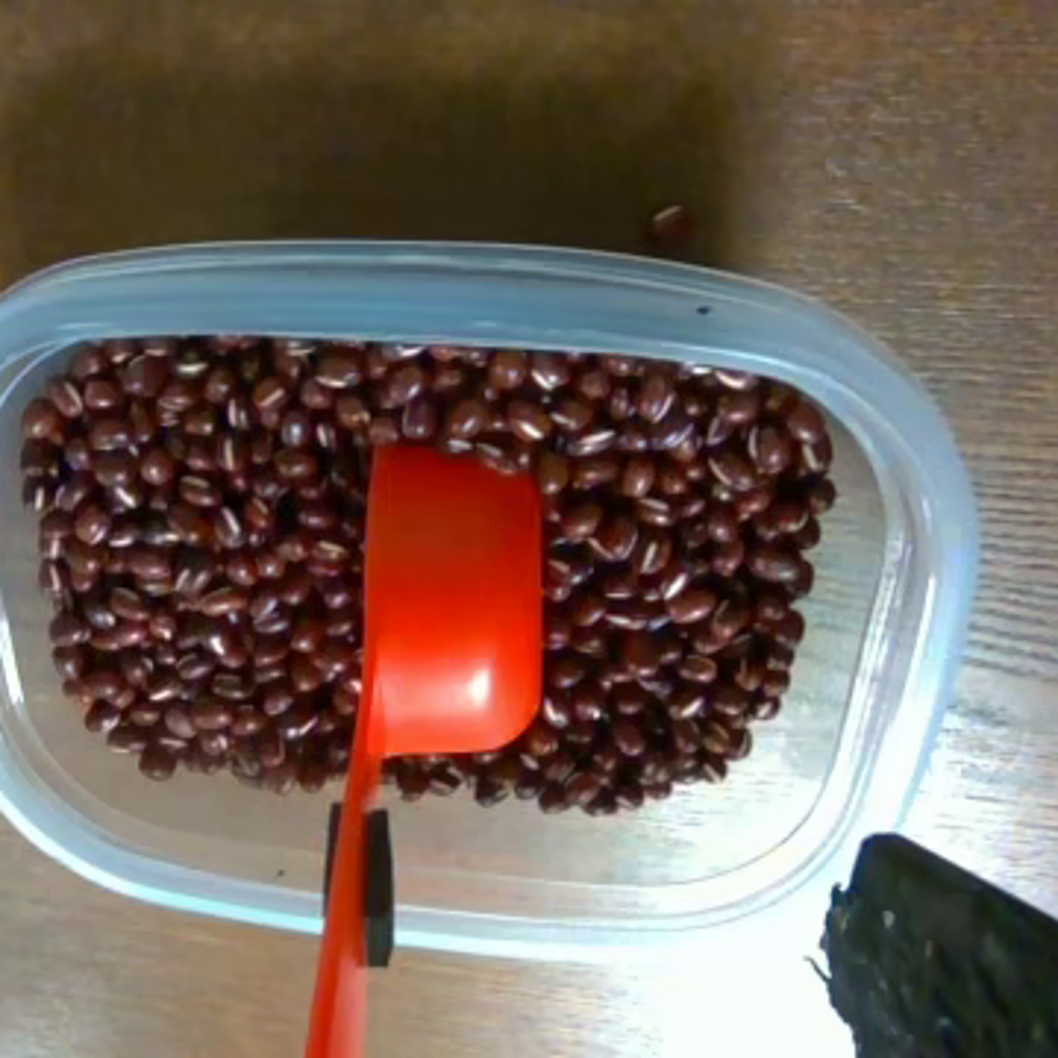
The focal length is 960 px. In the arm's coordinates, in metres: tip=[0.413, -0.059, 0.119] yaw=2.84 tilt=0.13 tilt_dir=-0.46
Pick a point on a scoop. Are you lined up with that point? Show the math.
Scoop: at (451, 524)
Where the gripper would land: (447, 596)
Gap right in the picture ≈ 0.000 m
Gap up in the picture ≈ 0.009 m
Picture right, in the arm's axes = (cos(yaw), sin(yaw)) = (cos(2.84), sin(2.84)) = (-0.955, 0.297)
Picture up, in the arm's axes = (-sin(yaw), cos(yaw)) = (-0.297, -0.955)
Move = gap right × picture right + gap up × picture up = 0.000 × (-0.955, 0.297) + 0.009 × (-0.297, -0.955) = (-0.003, -0.009) m
New position = tip + move = (0.413, -0.059) + (-0.003, -0.009) = (0.410, -0.068) m
Distance to move = √((-0.003)² + (-0.009)²) = 0.009 m
Lined up (within 0.02 m)? 0.009 < 0.02, so yes
